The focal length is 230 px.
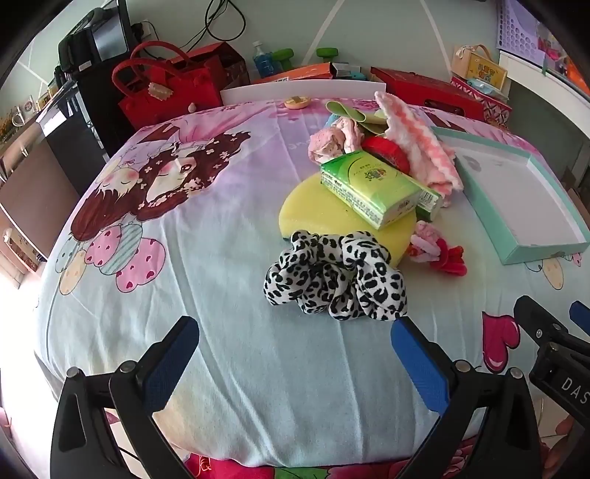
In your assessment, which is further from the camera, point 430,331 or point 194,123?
point 194,123

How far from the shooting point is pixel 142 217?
229 millimetres

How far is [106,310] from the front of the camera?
16.1 cm

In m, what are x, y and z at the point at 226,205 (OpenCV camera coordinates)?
(-0.068, -0.049, 0.220)

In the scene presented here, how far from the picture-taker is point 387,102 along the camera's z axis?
7.14 inches

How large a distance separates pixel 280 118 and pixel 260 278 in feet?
1.031

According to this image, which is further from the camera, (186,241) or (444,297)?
(186,241)

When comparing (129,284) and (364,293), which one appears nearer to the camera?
(364,293)

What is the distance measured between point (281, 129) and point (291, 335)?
11.99 inches

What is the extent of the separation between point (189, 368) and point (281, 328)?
0.239ft

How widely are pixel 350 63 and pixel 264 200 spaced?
75.8 cm

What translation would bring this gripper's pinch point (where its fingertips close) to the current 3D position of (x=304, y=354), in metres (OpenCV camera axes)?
(0.007, 0.029, 0.003)

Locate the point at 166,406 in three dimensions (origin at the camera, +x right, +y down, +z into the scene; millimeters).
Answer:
(-90, 108, 114)

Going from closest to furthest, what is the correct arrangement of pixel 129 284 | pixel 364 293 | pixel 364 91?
pixel 364 293 < pixel 129 284 < pixel 364 91

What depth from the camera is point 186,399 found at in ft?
0.388

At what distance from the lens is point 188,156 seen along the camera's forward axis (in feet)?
0.969

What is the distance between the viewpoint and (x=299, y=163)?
25.1 centimetres

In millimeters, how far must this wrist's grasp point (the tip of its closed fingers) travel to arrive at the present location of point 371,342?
56

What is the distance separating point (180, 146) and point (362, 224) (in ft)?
1.105

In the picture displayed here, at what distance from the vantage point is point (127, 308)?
6.41 inches

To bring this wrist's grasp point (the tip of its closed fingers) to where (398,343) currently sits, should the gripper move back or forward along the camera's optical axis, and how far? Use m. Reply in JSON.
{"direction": "back", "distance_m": 0.036}

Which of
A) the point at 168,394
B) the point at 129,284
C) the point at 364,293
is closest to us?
the point at 168,394

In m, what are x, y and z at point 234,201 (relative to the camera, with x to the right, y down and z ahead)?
(-0.061, -0.053, 0.222)

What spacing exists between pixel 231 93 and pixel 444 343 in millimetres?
623

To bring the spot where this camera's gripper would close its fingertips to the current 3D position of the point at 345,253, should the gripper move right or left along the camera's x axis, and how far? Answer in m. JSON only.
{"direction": "right", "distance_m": 0.027}

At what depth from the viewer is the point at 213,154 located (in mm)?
291

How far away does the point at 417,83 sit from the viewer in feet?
1.398
